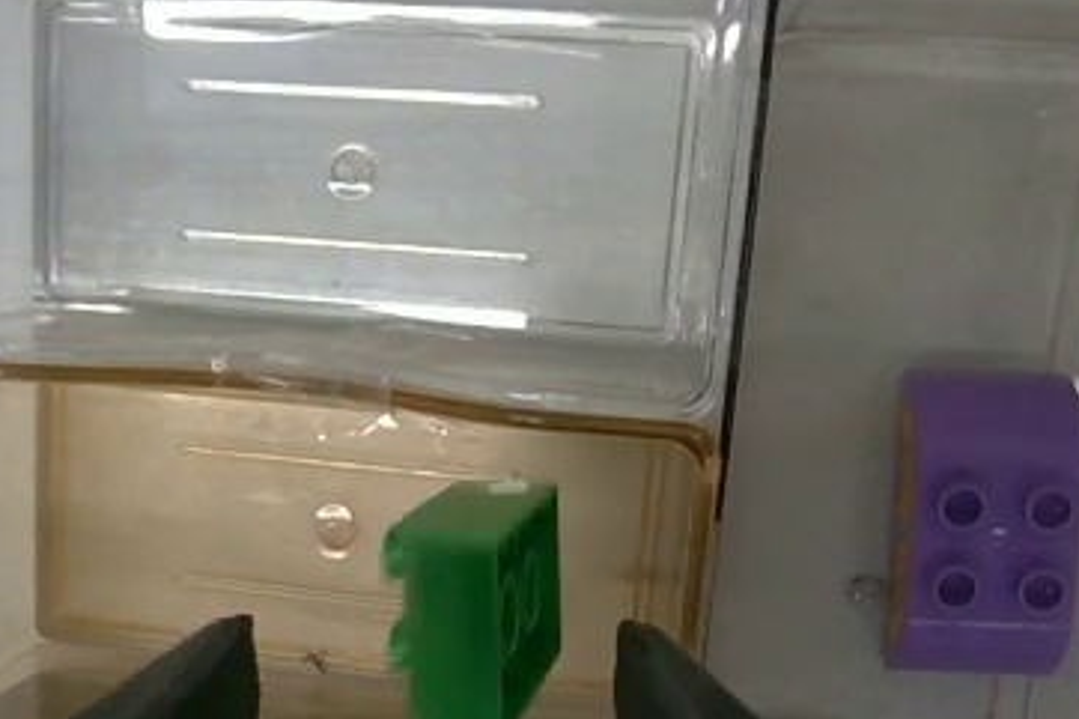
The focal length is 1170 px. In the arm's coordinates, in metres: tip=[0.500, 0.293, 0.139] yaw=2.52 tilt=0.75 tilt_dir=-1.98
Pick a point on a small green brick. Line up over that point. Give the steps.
Small green brick: pixel (472, 559)
Going straight down, the gripper lands at: (471, 604)
Gap right in the picture: about 0.000 m
Gap up in the picture: about 0.007 m
Picture right, in the arm's axes = (cos(yaw), sin(yaw)) = (cos(2.52), sin(2.52)) = (-0.813, 0.582)
Picture up, in the arm's axes = (-sin(yaw), cos(yaw)) = (-0.582, -0.813)
Move = gap right * picture right + gap up * picture up = 0.000 * (-0.813, 0.582) + 0.007 * (-0.582, -0.813) = (-0.004, -0.006) m
Goal = tip + move = (0.500, 0.293) + (-0.004, -0.006) = (0.496, 0.287) m
Distance to move = sqrt((-0.004)^2 + (-0.006)^2) = 0.007 m
Lined up before the move (within 0.02 m)? 0.007 < 0.02, so yes
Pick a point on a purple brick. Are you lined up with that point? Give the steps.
Purple brick: pixel (997, 454)
Going straight down, the gripper lands at: (471, 604)
Gap right in the picture: about 0.087 m
Gap up in the picture: about 0.017 m
Picture right, in the arm's axes = (cos(yaw), sin(yaw)) = (cos(2.52), sin(2.52)) = (-0.813, 0.582)
Picture up, in the arm's axes = (-sin(yaw), cos(yaw)) = (-0.582, -0.813)
Move = gap right * picture right + gap up * picture up = 0.087 * (-0.813, 0.582) + 0.017 * (-0.582, -0.813) = (-0.081, 0.037) m
Goal = tip + move = (0.500, 0.293) + (-0.081, 0.037) = (0.419, 0.330) m
Distance to move = sqrt((-0.081)^2 + 0.037^2) = 0.089 m
Lined up (within 0.02 m)? 0.089 >= 0.02, so no
